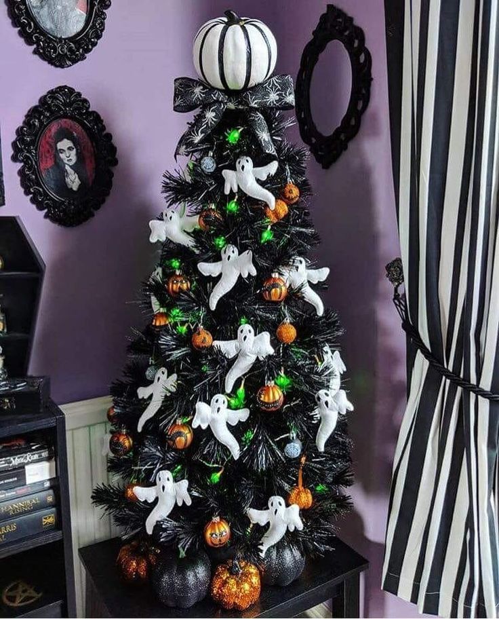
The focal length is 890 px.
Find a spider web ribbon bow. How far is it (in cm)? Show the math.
Pixel: (232, 100)
Edge pixels: (175, 110), (293, 100)
Apparent size = √((293 − 175)² + (110 − 100)²) = 118 px
Actual size ≈ 25.8 cm
Distance = focal length × actual size ÷ apparent size = 890 × 25.8 ÷ 118 = 194.6 cm
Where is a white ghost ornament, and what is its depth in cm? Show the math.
Pixel: (220, 421)
Edge pixels: (203, 402), (240, 452)
Apparent size = √((240 − 203)² + (452 − 402)²) = 62 px
Actual size ≈ 13.2 cm
Distance = focal length × actual size ÷ apparent size = 890 × 13.2 ÷ 62 = 189.5 cm
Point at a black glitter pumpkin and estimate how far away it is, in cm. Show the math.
Pixel: (182, 578)
Edge pixels: (156, 592), (210, 563)
Apparent size = √((210 − 156)² + (592 − 563)²) = 61 px
Actual size ≈ 13.7 cm
Distance = focal length × actual size ÷ apparent size = 890 × 13.7 ÷ 61 = 199.9 cm
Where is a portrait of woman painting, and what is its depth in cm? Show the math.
Pixel: (65, 157)
Edge pixels: (57, 87), (73, 225)
Apparent size = √((73 − 57)² + (225 − 87)²) = 139 px
Actual size ≈ 34.4 cm
Distance = focal length × actual size ÷ apparent size = 890 × 34.4 ÷ 139 = 220.3 cm
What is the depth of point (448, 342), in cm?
190.7
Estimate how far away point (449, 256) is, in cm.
186.8
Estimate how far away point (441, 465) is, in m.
1.928
